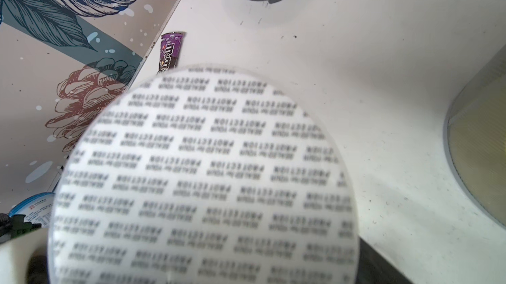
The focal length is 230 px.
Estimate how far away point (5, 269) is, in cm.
6.9
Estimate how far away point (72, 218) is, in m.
0.063
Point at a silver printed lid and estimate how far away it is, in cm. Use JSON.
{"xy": [203, 221], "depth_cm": 6.1}
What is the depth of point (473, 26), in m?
0.314
